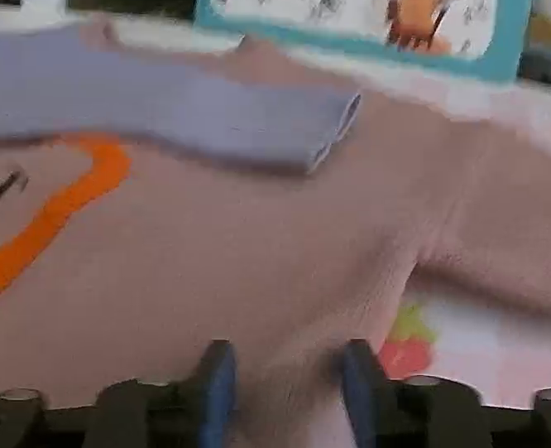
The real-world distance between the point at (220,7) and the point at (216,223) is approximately 294 mm.
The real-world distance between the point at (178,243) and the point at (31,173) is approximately 81 mm.
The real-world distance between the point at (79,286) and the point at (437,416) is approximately 122 mm.
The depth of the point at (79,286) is 175 mm.
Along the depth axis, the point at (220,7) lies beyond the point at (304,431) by 313 mm.
